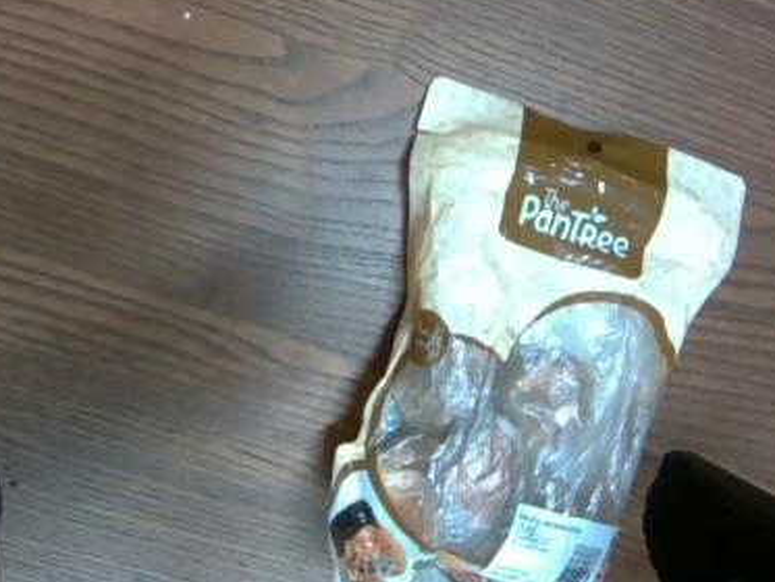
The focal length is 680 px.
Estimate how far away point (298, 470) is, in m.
0.303
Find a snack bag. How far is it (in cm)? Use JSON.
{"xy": [576, 223], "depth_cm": 29.1}
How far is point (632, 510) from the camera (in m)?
0.322
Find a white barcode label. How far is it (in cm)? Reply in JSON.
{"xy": [547, 560], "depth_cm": 28.0}
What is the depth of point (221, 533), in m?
0.301
